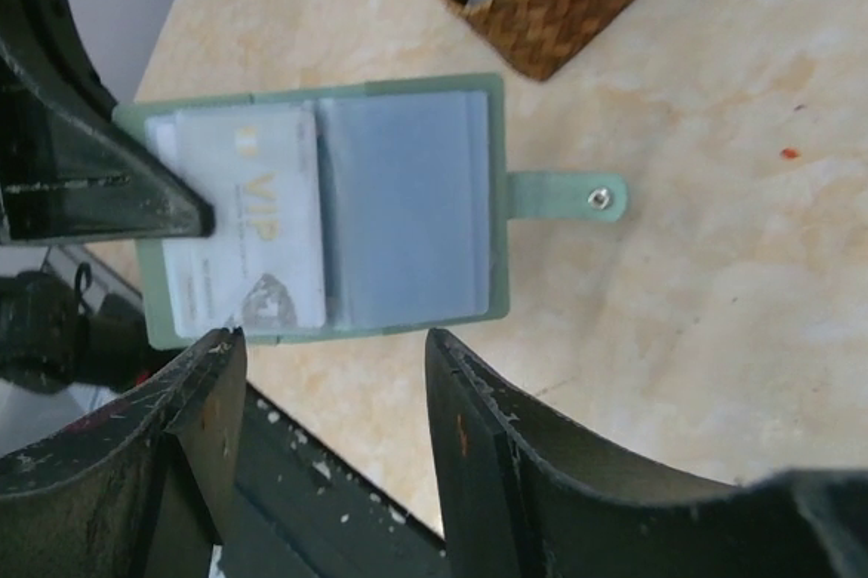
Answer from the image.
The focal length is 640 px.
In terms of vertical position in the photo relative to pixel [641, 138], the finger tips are further down.
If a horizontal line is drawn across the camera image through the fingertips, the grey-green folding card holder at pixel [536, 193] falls above it.
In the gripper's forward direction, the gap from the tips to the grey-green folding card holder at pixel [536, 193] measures 111 mm.
